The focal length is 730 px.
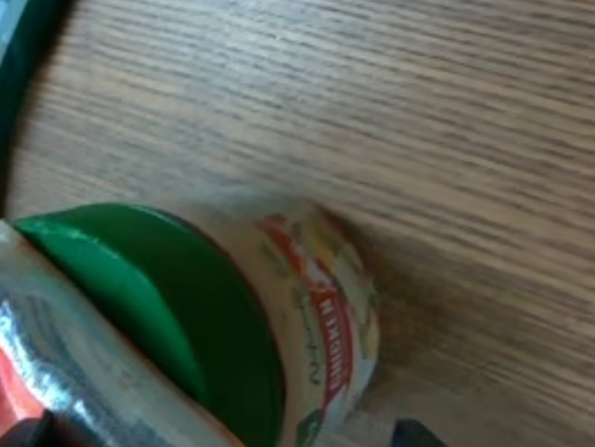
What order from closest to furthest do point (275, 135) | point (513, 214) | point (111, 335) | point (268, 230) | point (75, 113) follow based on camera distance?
point (111, 335), point (268, 230), point (513, 214), point (275, 135), point (75, 113)

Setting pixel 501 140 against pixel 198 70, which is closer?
pixel 501 140

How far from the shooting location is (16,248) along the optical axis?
0.344 ft

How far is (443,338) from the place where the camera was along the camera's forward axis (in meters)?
0.18

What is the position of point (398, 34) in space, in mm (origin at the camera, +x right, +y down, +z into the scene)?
(23, -45, 173)

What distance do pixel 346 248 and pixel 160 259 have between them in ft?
0.22

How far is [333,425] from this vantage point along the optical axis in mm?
158

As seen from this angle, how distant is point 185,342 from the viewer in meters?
0.11

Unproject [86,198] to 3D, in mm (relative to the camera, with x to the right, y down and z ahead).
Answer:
(-64, -7, 215)

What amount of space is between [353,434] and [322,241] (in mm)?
57

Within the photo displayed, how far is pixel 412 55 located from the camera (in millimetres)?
172

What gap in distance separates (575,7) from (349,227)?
0.07 meters

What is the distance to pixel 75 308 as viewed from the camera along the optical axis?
0.329 feet

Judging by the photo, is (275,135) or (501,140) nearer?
(501,140)

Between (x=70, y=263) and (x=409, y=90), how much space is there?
0.314 feet

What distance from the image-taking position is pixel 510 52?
164 millimetres

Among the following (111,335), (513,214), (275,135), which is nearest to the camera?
(111,335)

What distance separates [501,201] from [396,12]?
0.05 metres

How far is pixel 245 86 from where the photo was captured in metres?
0.19

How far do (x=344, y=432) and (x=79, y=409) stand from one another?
0.11 metres

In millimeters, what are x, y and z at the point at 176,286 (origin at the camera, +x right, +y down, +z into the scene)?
(-19, 10, 113)

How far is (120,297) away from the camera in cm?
10.8

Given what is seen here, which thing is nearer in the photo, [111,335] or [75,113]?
[111,335]
